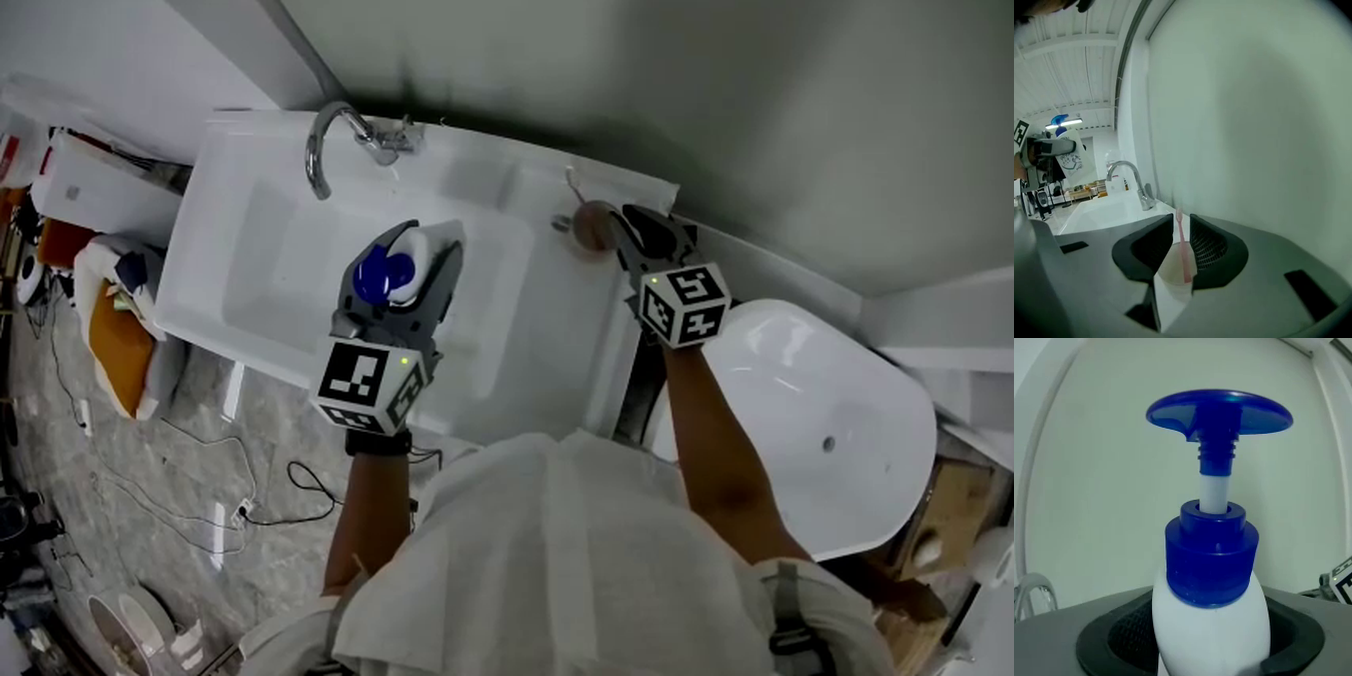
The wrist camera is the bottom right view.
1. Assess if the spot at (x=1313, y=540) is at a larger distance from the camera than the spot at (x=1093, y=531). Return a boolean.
true
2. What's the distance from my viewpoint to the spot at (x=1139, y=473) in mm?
approx. 466 millimetres
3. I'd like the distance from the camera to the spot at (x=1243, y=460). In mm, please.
approx. 534 millimetres
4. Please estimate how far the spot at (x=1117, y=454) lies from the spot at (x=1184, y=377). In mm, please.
approx. 422 millimetres
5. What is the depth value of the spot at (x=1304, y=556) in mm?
approx. 554 millimetres
